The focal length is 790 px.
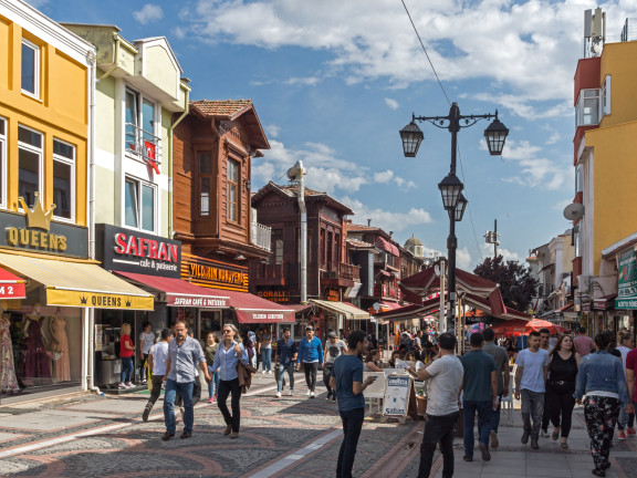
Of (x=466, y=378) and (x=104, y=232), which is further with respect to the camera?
(x=104, y=232)

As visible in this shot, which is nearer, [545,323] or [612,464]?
[612,464]

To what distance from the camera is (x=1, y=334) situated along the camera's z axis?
50.7 feet

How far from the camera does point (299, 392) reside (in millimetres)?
20218

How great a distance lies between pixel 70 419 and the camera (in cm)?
1399

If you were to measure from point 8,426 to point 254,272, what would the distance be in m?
29.5

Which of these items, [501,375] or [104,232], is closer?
[501,375]

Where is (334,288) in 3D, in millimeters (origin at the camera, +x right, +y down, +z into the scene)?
(984, 3022, 48283)

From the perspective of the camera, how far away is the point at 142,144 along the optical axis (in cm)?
2193

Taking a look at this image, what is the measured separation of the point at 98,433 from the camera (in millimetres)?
12347

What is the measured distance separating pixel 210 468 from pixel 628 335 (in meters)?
7.67

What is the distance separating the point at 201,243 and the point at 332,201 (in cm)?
2196

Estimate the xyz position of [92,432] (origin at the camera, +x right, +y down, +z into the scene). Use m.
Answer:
(-3.59, 3.06, 12.48)

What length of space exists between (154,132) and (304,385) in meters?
8.56

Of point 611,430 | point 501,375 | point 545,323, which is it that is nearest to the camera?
point 611,430

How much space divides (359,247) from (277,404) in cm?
3925

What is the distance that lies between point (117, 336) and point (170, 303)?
1.58 m

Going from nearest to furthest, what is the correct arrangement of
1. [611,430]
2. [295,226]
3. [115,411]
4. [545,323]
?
[611,430], [115,411], [545,323], [295,226]

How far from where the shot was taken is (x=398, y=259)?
71.4 metres

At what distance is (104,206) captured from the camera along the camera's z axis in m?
20.1

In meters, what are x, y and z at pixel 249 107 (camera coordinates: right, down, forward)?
(-2.49, -4.72, 28.31)

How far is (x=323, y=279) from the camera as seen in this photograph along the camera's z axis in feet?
155

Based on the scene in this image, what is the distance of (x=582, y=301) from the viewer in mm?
31546
